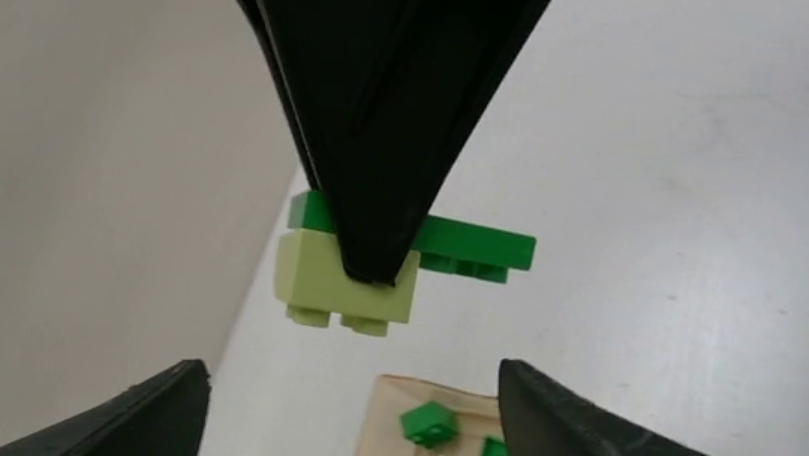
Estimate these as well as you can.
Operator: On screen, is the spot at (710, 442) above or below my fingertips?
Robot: below
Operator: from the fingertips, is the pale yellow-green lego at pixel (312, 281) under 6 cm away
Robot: yes
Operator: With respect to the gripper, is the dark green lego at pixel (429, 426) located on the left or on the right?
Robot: right
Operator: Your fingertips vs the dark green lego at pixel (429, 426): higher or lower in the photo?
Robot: higher
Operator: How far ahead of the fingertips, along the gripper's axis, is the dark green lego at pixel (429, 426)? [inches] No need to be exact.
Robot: 5
